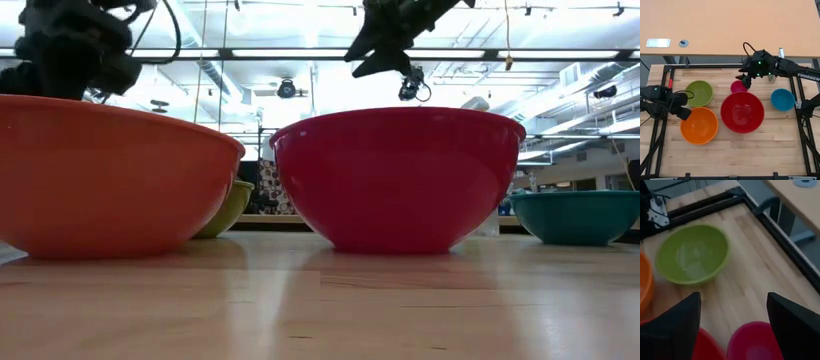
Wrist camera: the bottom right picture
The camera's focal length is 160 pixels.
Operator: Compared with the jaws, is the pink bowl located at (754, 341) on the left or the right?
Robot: Right!
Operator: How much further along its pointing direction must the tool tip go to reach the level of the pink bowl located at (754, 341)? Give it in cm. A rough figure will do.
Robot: 17 cm in the pointing direction.
